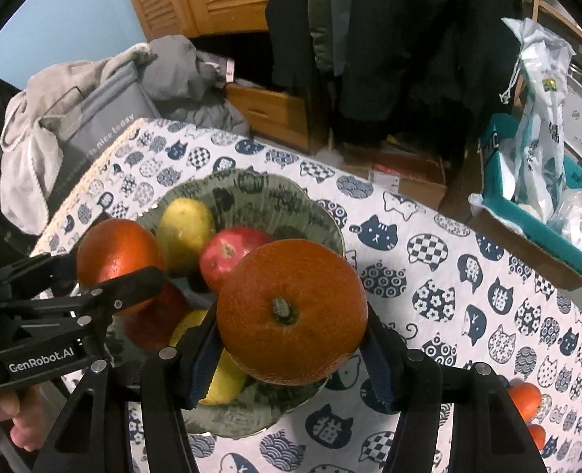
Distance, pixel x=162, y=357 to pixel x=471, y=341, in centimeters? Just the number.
23.9

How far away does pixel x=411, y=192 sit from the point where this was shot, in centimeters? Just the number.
54.2

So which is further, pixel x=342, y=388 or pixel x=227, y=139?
pixel x=227, y=139

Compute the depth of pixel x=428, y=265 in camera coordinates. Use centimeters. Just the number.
20.2

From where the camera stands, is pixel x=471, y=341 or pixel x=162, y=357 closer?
pixel x=162, y=357

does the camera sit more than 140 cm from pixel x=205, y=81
No

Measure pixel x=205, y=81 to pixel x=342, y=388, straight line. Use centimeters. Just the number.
79.0

